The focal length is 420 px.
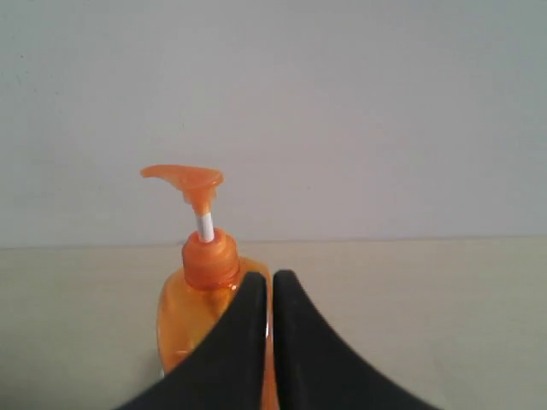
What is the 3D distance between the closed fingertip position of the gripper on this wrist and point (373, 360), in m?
0.398

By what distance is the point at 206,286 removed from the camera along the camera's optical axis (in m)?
0.268

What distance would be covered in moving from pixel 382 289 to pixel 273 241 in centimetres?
19.0

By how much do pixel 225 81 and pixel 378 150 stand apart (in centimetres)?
22.9

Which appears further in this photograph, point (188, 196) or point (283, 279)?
point (188, 196)

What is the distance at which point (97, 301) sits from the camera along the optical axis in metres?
0.594

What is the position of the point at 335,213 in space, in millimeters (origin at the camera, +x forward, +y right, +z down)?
(641, 96, 39)

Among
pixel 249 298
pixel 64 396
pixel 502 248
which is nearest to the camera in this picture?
pixel 249 298

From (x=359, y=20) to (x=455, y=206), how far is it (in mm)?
301

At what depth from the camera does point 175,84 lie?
1.848ft

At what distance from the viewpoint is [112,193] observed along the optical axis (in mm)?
655

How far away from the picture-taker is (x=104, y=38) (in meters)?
0.543

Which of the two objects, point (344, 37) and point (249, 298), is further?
point (344, 37)

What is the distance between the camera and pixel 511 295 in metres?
0.537

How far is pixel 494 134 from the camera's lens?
561 millimetres

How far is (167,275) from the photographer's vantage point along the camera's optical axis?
0.631m

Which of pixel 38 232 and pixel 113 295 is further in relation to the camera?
pixel 38 232

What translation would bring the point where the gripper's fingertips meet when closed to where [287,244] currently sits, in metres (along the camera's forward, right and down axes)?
(0.554, 0.025, 0.059)

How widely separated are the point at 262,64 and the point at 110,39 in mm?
197

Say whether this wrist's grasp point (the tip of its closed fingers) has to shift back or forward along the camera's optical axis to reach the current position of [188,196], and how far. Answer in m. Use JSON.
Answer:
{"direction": "forward", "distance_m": 0.126}

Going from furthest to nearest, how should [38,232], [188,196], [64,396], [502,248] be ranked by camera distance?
[38,232] > [502,248] > [64,396] > [188,196]

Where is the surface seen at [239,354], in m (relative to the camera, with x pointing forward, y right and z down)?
(0.076, -0.006, 0.030)

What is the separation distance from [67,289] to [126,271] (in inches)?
3.25

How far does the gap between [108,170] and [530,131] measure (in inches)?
23.27

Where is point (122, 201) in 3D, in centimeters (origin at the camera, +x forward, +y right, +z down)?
(66.1, -23.4, 2.1)

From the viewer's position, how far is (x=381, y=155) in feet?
1.933

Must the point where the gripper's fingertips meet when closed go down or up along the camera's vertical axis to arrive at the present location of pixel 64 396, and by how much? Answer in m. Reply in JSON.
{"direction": "down", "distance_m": 0.195}
